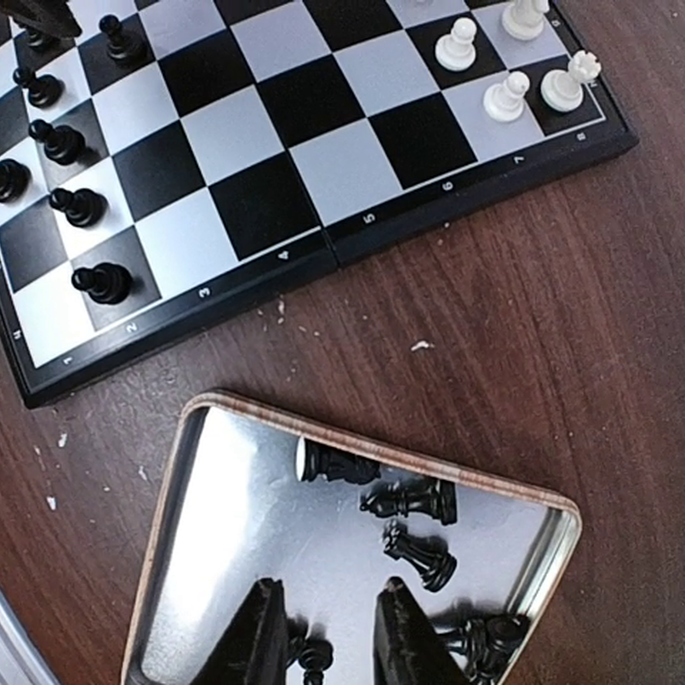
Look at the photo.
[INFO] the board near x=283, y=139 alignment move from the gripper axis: left: 1.6 centimeters and up: 8.7 centimeters
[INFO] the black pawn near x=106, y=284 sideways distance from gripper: left: 8.0 centimeters
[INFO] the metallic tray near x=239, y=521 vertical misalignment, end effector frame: down: 5.7 centimeters
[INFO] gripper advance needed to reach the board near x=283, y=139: 12.1 centimeters
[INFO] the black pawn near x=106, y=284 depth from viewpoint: 16.4 centimeters
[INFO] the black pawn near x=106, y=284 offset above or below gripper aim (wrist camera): up: 3.9 centimeters
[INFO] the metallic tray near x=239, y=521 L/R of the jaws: left
